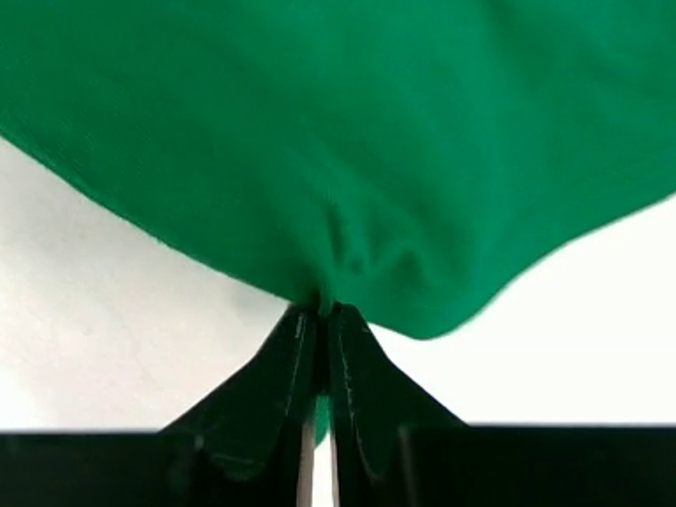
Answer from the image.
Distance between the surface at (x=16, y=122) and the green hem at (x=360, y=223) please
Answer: 8.0 centimeters
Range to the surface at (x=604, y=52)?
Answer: 16.0 centimeters
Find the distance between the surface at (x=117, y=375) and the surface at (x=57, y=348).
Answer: 1.8 centimeters
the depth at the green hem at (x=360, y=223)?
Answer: 16.9 centimeters
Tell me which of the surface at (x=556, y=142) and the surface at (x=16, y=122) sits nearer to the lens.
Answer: the surface at (x=16, y=122)
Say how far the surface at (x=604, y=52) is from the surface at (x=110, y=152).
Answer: 11.4 centimeters
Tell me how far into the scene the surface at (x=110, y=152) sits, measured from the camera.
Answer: 14.6 centimeters
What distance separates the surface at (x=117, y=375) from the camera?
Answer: 18.3 centimeters
